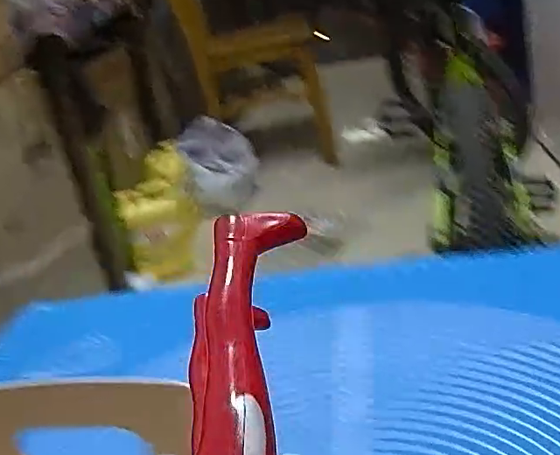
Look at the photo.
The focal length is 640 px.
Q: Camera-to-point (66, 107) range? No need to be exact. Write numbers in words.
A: one hundred twenty-five centimetres
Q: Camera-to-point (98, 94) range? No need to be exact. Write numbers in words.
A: one hundred fifty-one centimetres
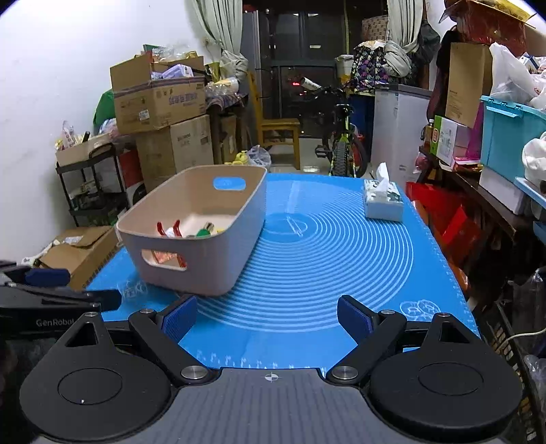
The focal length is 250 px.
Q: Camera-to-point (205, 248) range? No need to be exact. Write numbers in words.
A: thirty-one centimetres
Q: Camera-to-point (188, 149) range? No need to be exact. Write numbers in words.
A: one hundred twenty centimetres
